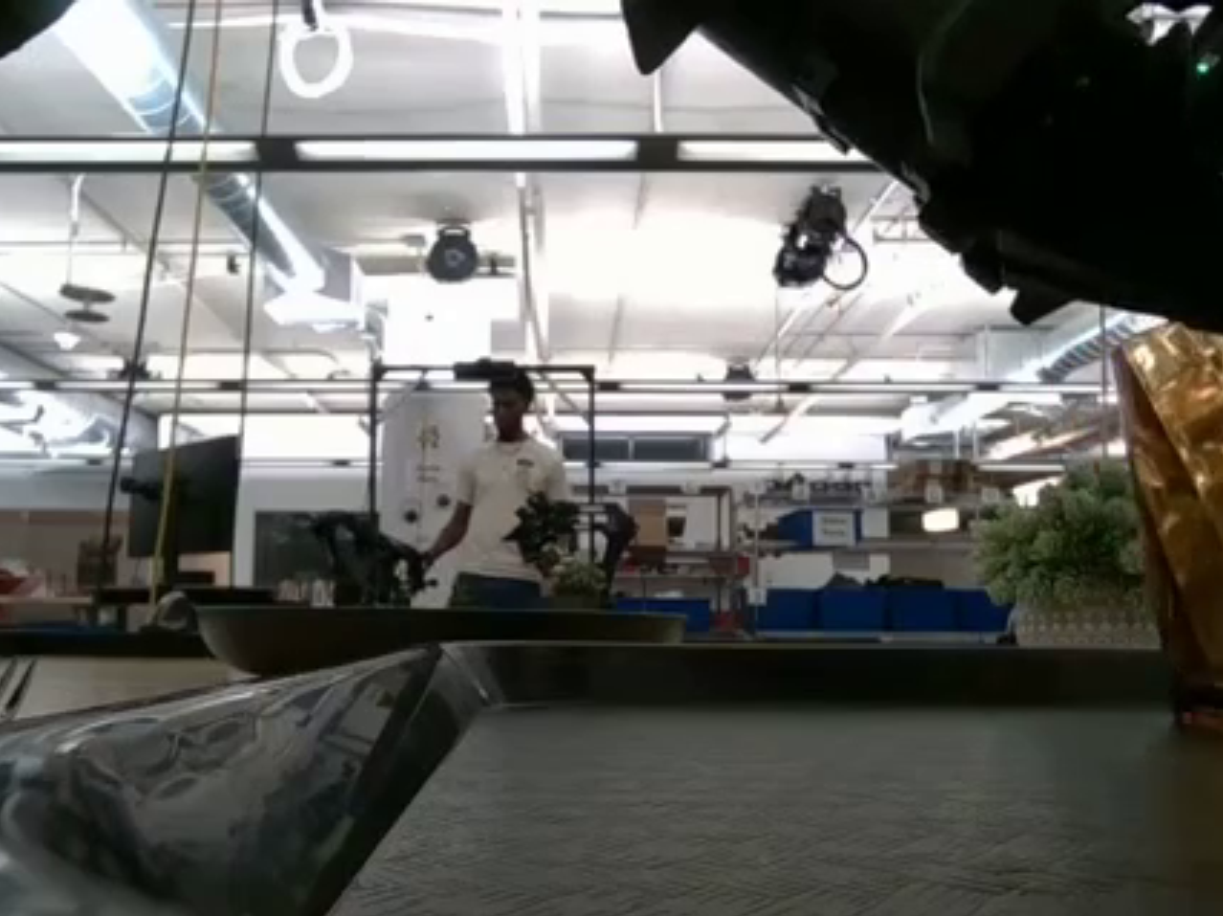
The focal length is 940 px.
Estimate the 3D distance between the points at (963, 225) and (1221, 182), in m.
0.101
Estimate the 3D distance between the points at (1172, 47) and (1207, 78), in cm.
29.8
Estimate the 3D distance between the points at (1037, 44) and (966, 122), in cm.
1.8
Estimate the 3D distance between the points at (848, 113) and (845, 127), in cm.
0.7
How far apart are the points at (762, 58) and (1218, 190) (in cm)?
13.4
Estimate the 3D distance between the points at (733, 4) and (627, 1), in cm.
3.3
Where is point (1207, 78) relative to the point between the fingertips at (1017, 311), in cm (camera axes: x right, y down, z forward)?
5.2, -9.4, -7.7
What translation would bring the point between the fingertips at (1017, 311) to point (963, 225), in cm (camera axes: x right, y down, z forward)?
-11.5, 1.2, -19.2
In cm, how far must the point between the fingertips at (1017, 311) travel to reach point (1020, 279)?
25.5
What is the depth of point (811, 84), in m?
0.278
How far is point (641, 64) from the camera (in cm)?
32.3
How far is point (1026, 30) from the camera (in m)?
0.191
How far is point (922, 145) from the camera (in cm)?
22.2
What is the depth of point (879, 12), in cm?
26.5
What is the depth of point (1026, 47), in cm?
19.1
